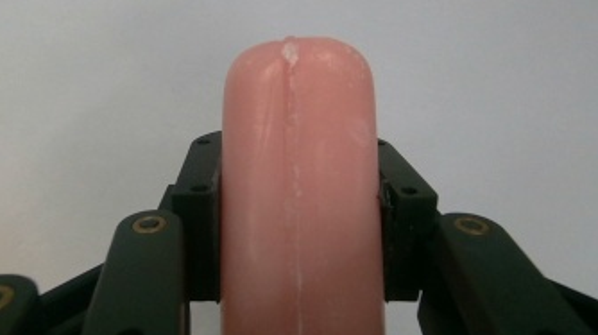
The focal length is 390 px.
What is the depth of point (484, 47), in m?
0.200
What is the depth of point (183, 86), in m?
0.185
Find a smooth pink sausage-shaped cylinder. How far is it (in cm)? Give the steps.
Pixel: (301, 237)
Edge pixels: (222, 213), (378, 213)
Size in pixels = 378 − 222 = 156 px
Physical size ≈ 3.2 cm
Distance from the camera = focal length × physical size / size in pixels = 390 × 3.2 / 156 = 8.0 cm
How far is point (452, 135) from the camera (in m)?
0.186
